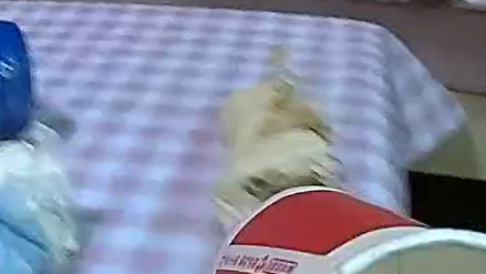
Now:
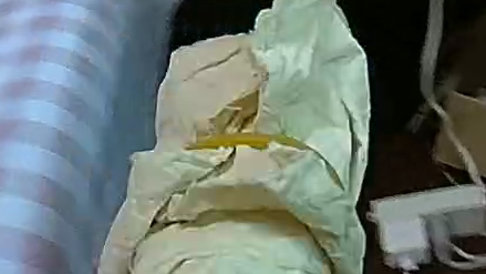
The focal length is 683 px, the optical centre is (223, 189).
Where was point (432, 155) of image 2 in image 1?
out of view
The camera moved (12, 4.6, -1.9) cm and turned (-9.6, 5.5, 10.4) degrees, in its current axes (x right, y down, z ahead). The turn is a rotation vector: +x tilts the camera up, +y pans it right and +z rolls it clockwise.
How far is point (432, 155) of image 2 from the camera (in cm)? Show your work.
Match in image 1: out of view, so can't triangulate
Depth by eye ≈ 88.9 cm
